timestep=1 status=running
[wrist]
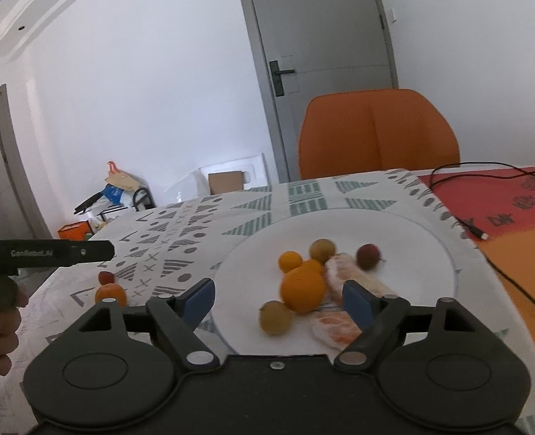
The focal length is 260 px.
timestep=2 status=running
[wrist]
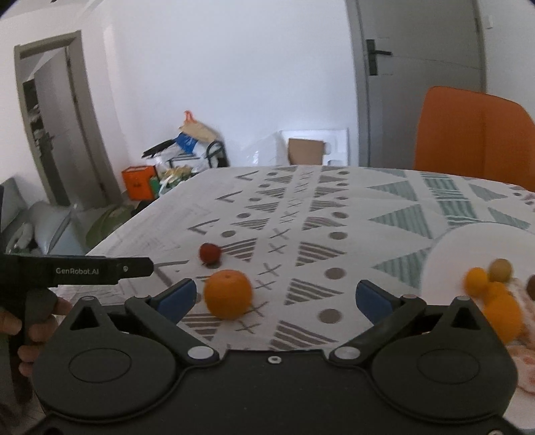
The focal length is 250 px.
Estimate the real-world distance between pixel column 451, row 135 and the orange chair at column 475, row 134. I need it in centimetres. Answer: 9.5
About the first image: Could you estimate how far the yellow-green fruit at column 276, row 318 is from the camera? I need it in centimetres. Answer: 18.6
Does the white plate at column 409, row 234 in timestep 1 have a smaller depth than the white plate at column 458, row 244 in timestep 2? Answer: no
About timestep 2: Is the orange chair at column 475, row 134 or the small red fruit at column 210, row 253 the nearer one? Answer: small red fruit
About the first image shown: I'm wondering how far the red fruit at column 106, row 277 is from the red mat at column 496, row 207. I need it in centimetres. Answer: 57.2
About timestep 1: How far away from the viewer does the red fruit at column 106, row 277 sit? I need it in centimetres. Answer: 30.3
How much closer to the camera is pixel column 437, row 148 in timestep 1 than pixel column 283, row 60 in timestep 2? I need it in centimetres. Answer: 75.9
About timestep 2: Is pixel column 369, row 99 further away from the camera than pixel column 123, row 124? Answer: no
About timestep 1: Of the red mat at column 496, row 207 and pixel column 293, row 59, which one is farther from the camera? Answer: pixel column 293, row 59
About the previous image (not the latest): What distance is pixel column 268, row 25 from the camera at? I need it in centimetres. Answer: 127.5
